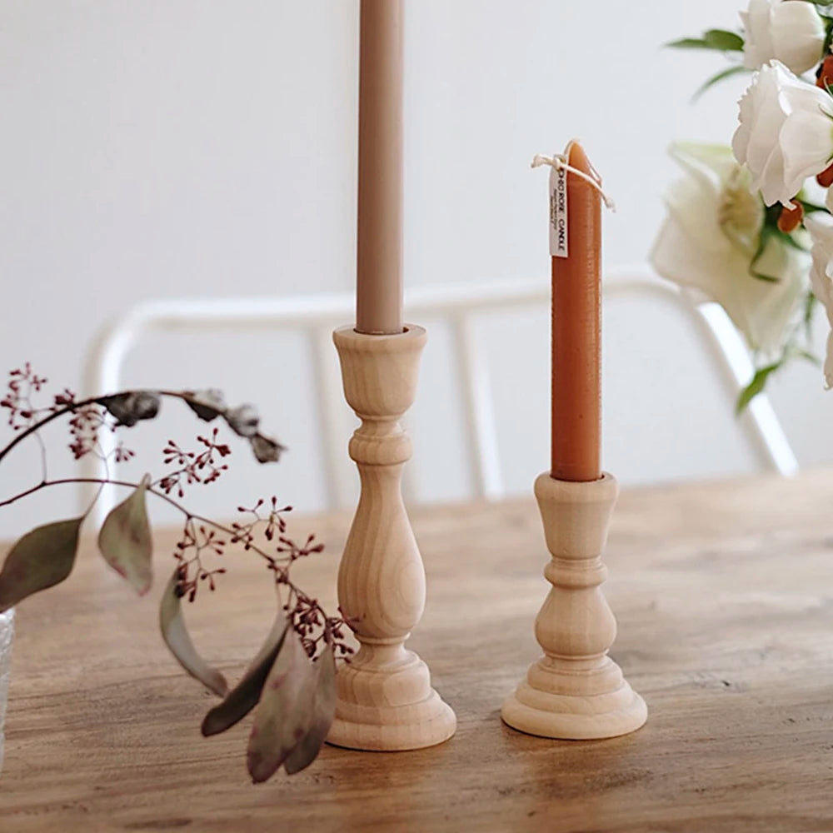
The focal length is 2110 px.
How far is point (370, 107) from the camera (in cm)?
87.5
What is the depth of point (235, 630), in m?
1.082
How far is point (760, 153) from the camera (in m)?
0.864
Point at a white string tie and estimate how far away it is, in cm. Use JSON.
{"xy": [574, 171], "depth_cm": 87.8}
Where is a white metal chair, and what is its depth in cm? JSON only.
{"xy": [465, 356], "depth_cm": 155.4}
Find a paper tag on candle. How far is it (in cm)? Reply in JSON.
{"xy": [558, 212], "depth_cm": 89.0}
